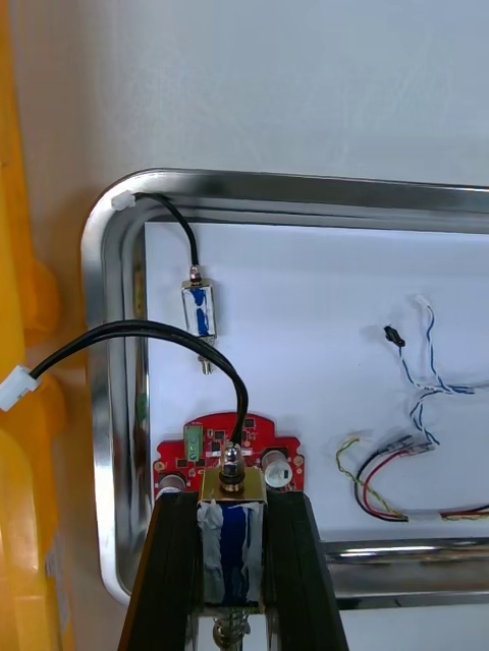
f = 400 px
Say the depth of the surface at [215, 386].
I'd say 23.2 cm.

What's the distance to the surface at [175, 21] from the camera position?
About 18.4 cm from the camera.

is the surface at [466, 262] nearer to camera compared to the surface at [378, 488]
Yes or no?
Yes.

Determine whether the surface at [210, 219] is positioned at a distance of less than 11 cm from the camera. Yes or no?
No.

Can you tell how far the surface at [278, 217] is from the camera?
The surface at [278, 217] sits about 20.3 cm away.

